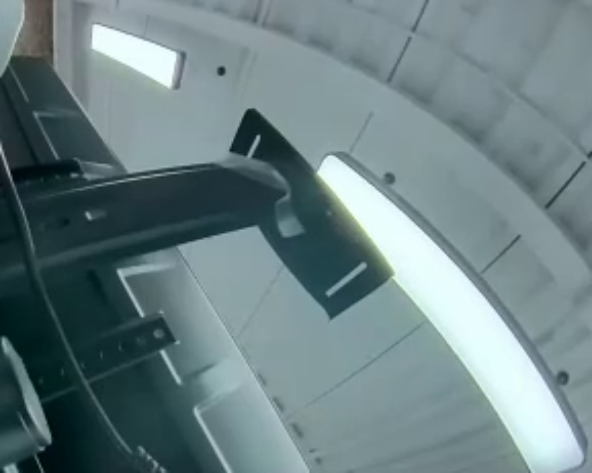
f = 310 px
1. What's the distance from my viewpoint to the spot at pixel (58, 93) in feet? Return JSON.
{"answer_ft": 1.4}
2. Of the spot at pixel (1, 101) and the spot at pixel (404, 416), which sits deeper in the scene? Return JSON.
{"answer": "spot at pixel (404, 416)"}
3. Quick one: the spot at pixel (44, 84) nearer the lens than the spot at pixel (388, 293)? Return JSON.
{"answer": true}
